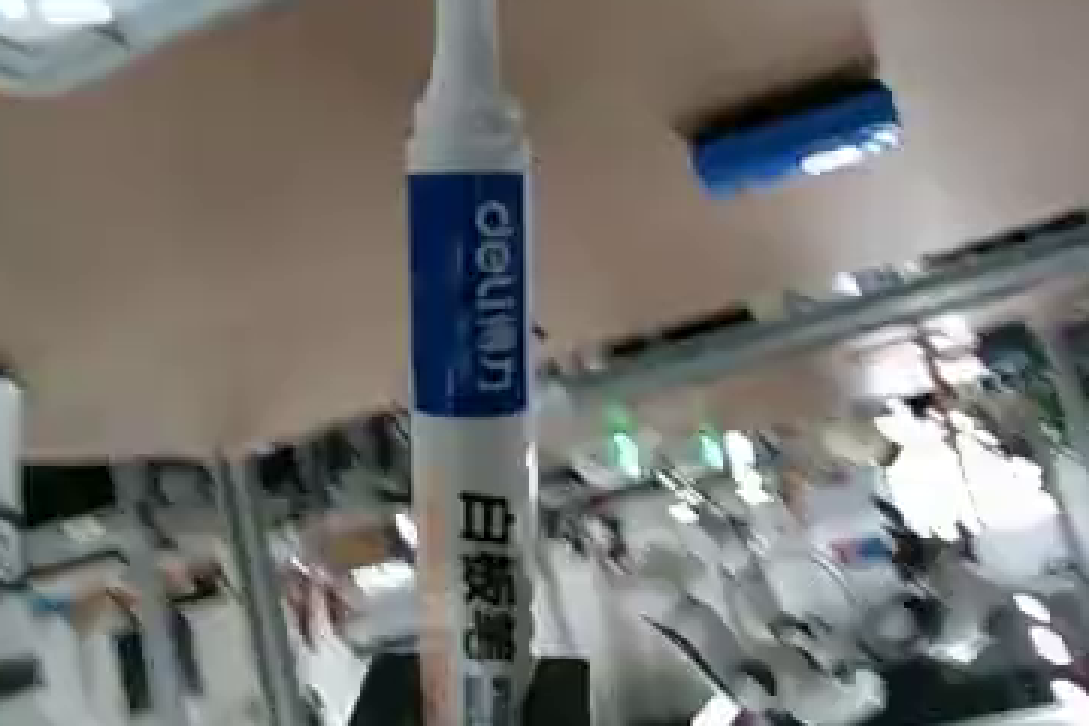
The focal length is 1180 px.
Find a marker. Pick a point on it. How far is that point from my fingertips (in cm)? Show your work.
Where the fingertips would meet: at (484, 718), depth ≈ 15.6 cm
Marker: at (470, 146), depth ≈ 12.9 cm
Forward = object depth − fingertip depth = 12.9 − 15.6 = -2.7 cm
Right of the fingertips ≈ 0.0 cm
Down from the fingertips ≈ -7.2 cm
Distance = √(forward² + right² + down²) = √((-2.7)² + 0.0² + (-7.2)²) = 7.7 cm
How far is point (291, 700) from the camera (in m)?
1.65
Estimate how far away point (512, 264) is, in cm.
13.3
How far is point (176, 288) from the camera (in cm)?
71.0
